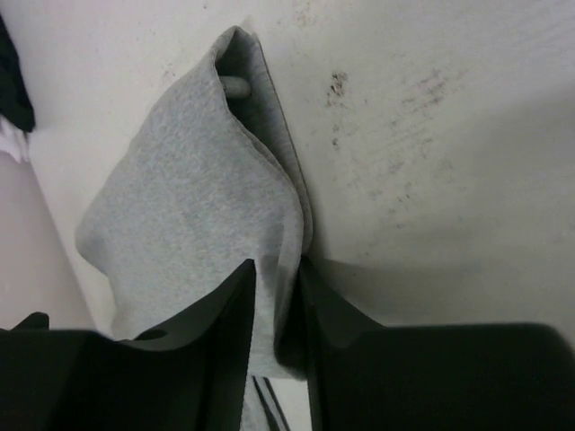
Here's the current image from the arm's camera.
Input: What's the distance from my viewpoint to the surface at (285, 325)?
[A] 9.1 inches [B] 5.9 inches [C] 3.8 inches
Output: [B]
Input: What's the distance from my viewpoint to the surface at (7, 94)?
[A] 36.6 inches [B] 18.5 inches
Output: [B]
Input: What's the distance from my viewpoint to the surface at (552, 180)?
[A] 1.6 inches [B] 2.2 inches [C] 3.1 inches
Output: [C]
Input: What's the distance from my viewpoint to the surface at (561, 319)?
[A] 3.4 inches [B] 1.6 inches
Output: [A]
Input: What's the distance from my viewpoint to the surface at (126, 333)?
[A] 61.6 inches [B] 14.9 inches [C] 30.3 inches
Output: [B]
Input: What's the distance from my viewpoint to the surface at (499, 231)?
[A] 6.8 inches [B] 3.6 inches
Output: [B]
